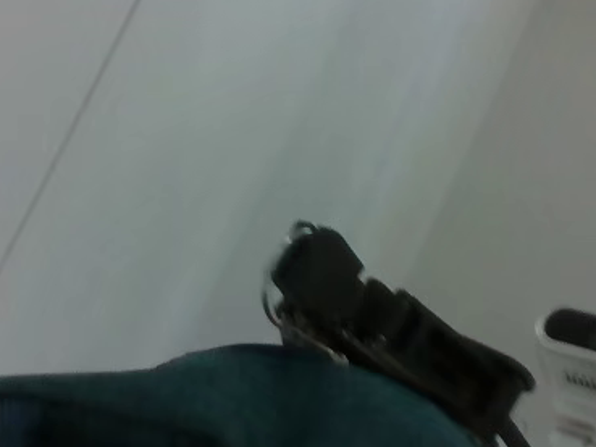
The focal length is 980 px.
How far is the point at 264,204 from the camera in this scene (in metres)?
0.957

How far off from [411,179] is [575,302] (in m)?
0.368

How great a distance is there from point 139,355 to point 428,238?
79.3 cm

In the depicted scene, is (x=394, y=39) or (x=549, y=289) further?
(x=549, y=289)

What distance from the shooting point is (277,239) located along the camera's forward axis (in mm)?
1017

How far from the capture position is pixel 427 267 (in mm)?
1562

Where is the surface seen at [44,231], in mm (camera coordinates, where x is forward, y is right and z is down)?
(666, -173, 6)

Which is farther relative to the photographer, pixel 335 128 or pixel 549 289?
pixel 549 289

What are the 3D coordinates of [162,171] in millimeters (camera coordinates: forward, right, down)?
(769, -106, -41)

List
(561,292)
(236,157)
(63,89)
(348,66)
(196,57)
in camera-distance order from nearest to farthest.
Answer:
(63,89) → (196,57) → (236,157) → (348,66) → (561,292)

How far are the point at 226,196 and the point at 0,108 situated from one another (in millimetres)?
321

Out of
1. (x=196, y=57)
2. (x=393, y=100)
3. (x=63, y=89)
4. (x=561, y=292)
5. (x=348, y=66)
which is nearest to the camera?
(x=63, y=89)

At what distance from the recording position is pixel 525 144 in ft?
5.212

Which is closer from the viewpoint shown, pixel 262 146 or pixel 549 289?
pixel 262 146

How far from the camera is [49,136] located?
2.067 ft

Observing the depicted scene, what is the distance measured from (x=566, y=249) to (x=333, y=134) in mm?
643

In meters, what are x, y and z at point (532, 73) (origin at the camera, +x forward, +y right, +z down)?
(1.608, 0.375, -0.241)

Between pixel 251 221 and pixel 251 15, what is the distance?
0.223 metres

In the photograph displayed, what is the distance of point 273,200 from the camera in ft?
3.204

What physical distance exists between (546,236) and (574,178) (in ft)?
0.338

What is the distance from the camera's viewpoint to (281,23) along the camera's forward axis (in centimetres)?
84.9

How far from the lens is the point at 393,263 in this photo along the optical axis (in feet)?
4.744

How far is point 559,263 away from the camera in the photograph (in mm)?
1544
